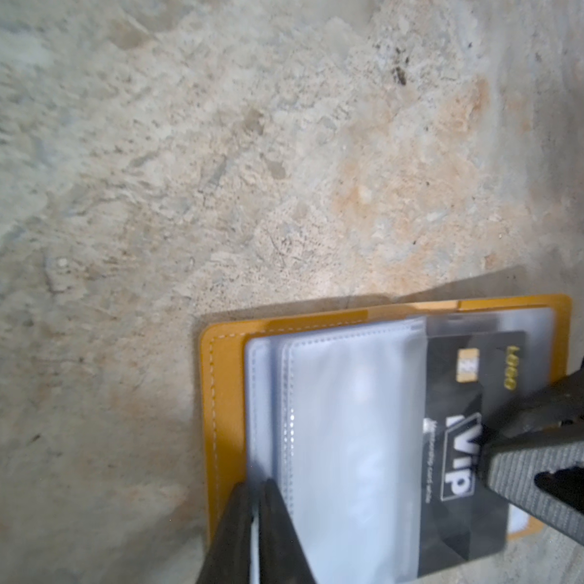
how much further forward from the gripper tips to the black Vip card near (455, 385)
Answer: About 3.0 cm.
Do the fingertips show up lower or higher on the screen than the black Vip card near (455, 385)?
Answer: The fingertips are lower in the camera image.
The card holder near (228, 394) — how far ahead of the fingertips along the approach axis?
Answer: Approx. 0.6 cm.
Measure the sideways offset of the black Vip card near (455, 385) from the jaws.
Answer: 7.1 cm to the right or so.
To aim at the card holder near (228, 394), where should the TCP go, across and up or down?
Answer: Needs 0.8 cm to the left and 2.8 cm up to point at the card holder near (228, 394).
